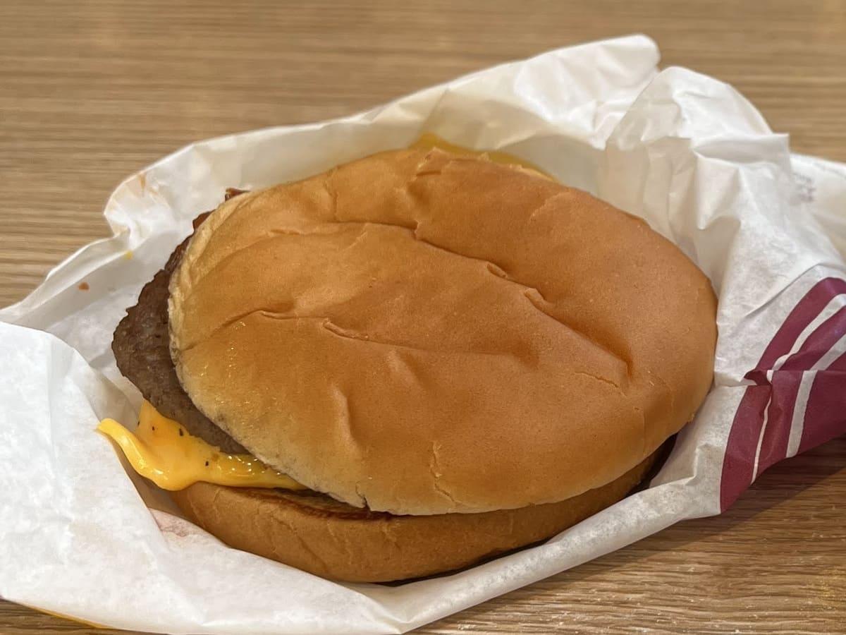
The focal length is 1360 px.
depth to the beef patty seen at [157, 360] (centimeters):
27
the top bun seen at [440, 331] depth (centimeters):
25
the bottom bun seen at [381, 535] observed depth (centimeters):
25
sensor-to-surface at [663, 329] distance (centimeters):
26
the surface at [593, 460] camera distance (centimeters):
25
